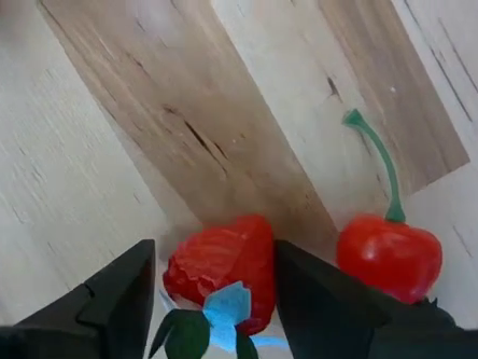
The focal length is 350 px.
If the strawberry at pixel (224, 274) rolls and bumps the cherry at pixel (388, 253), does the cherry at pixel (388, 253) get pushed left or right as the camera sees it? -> Right.
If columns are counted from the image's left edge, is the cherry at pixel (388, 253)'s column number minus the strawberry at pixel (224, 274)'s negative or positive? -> Positive.
